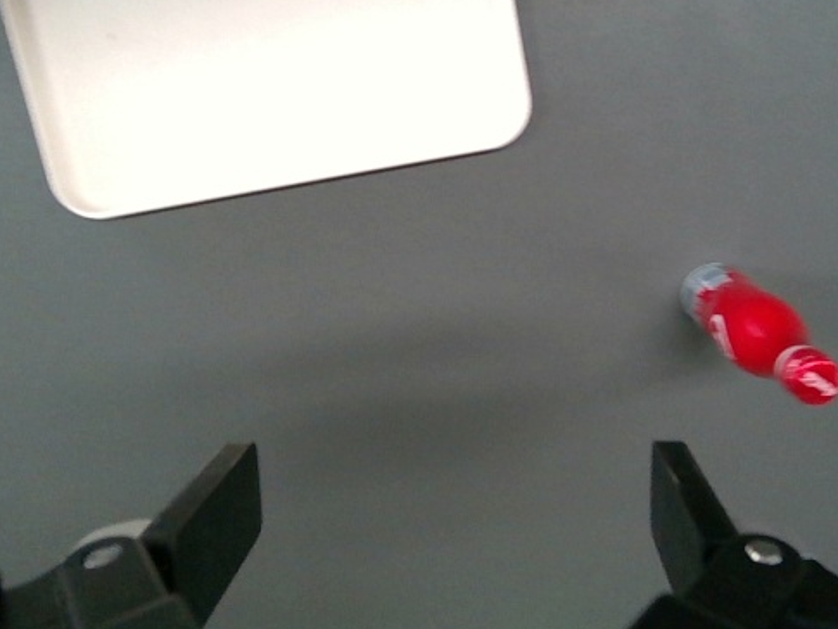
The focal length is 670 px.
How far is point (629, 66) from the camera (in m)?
0.497
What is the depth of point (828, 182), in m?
0.509
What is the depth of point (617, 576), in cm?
55.8
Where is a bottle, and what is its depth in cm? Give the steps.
Pixel: (755, 327)
Opposite edges: (735, 362), (790, 307)
Size in pixels = √((790 - 735)² + (362 - 307)²) = 78 px
Real size ≈ 4.8 cm
Depth = focal length · real size / size in pixels = 670 · 4.8 / 78 = 41.2 cm
